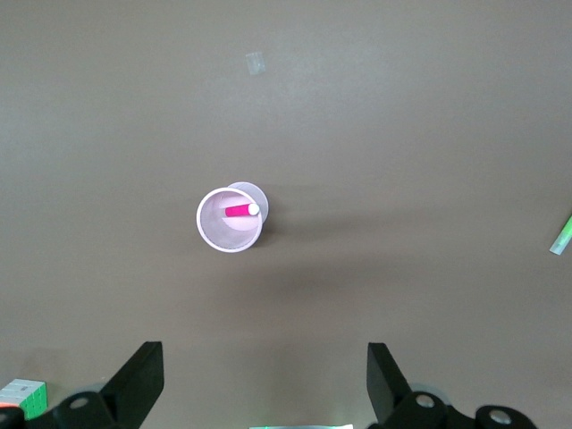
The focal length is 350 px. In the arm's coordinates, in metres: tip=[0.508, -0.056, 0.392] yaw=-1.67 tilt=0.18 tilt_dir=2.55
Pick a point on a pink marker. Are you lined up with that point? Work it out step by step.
Pink marker: at (247, 209)
Going straight down, the gripper lands at: (303, 196)
Error right in the image ~ -0.073 m
Error up in the image ~ -0.002 m
Image right, in the arm's axes = (cos(yaw), sin(yaw)) = (cos(-1.67), sin(-1.67)) = (-0.099, -0.995)
Image up, in the arm's axes = (-sin(yaw), cos(yaw)) = (0.995, -0.099)
Move = error right * image right + error up * image up = -0.073 * (-0.099, -0.995) + (-0.002) * (0.995, -0.099) = (0.005, 0.073) m
New position = tip + move = (0.508, -0.056) + (0.005, 0.073) = (0.513, 0.017) m
Length of the move = sqrt(0.005**2 + 0.073**2) = 0.073 m
Lined up (within 0.02 m)? 0.073 >= 0.02, so no
